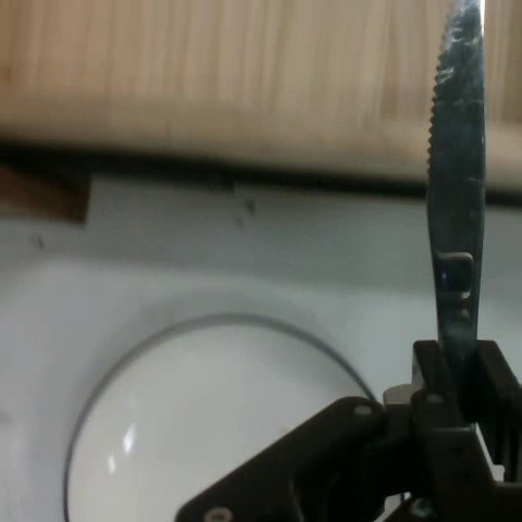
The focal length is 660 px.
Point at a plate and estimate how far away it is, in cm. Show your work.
Pixel: (207, 413)
Edges: (65, 487), (312, 336)
Size in pixels = √((312 - 65)² + (487 - 336)²) = 289 px
Actual size ≈ 15.1 cm
Distance from the camera = focal length × actual size / size in pixels = 660 × 15.1 / 289 = 34.5 cm
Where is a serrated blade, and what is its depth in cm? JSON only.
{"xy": [457, 164], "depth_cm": 16.7}
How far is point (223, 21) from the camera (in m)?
0.391
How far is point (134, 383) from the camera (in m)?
0.354
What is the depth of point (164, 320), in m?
0.374
